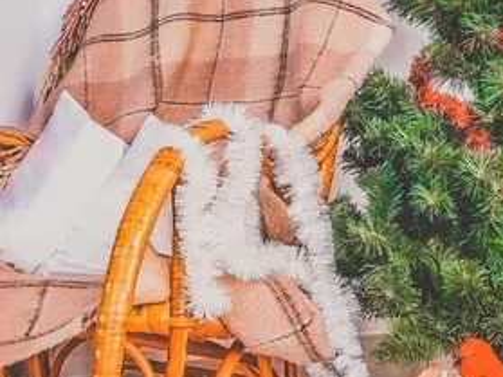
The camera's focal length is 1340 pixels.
Estimate depth: the orange garland on tree seen at (448, 105). Roughly is fine.
=> Measured from the camera, the orange garland on tree seen at (448, 105) is 2.4 meters away.
What's the camera's distance to the fir tree seen at (496, 119)? Roughly is fine.
=> Along the camera's viewing axis, the fir tree seen at (496, 119) is 2.4 meters out.
Depth of the white pillow seen at (112, 208) from the viewer? Roughly is fine.
=> The distance between the lens and the white pillow seen at (112, 208) is 2.2 meters.
How far off is the spot at (256, 284) from whoever took this picture? Roughly is fine.
=> The estimated depth of the spot at (256, 284) from the camera is 2.1 meters.
I'd like the distance from the camera to the spot at (116, 311). Roughly is fine.
=> The z-distance from the camera to the spot at (116, 311) is 1.9 meters.
Could you estimate how far the spot at (289, 280) is from the camera? Roughly is fine.
=> The z-distance from the camera to the spot at (289, 280) is 2.1 meters.
